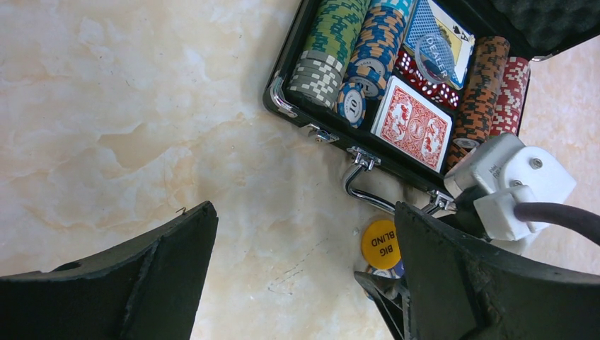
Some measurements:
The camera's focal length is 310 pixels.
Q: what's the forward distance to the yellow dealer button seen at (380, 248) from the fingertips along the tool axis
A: 0.054m
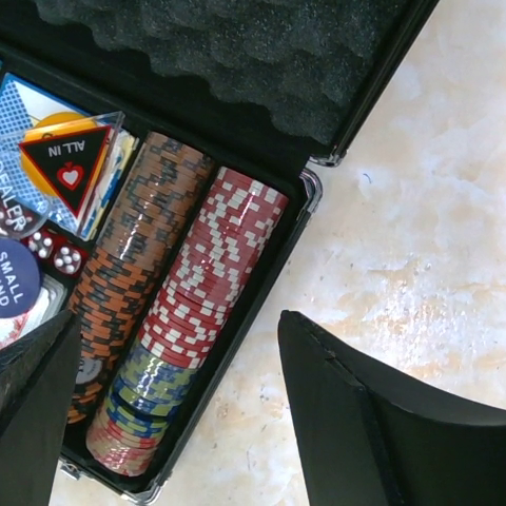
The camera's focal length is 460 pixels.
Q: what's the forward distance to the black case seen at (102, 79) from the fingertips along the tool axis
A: 0.151m
